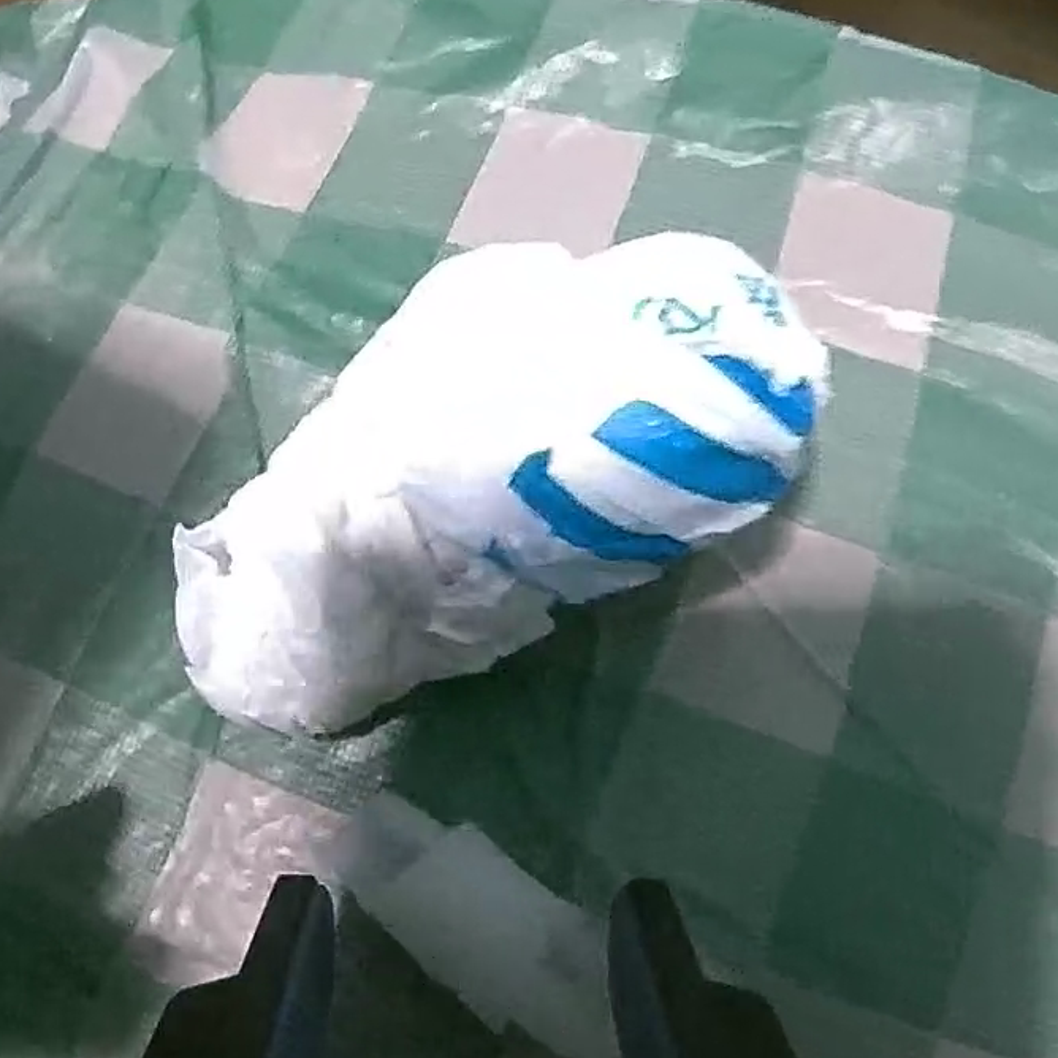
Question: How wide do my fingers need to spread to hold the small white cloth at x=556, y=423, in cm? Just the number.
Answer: 4

